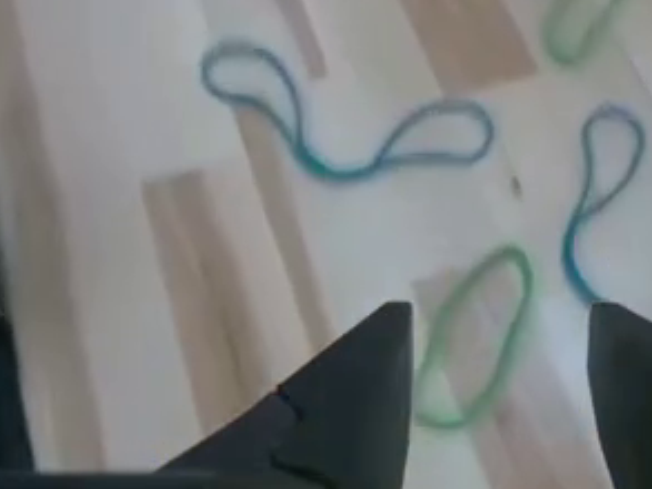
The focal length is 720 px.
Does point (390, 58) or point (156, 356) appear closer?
point (156, 356)

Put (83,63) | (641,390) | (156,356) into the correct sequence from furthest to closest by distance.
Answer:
(83,63)
(156,356)
(641,390)

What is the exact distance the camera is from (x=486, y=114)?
0.30 meters

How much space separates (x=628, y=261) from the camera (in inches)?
10.96

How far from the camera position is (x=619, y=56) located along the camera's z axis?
12.34 inches

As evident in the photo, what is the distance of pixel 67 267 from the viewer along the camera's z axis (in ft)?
0.94

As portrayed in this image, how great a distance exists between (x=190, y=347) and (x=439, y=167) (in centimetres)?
12.0

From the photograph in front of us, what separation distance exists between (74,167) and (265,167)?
7.4 centimetres

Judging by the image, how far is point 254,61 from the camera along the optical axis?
0.32 meters

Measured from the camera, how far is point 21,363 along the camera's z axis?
275 millimetres

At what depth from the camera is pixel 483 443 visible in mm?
257

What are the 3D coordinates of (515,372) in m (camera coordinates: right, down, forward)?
(0.071, 0.048, 0.265)

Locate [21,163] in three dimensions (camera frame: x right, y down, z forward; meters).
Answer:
(-0.118, -0.033, 0.304)

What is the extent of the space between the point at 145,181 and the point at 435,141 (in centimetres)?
11.8

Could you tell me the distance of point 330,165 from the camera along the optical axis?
0.30 metres

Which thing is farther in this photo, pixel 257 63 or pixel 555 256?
pixel 257 63

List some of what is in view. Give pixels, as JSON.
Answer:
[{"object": "green band", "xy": [472, 334]}]

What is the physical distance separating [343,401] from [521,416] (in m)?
0.20
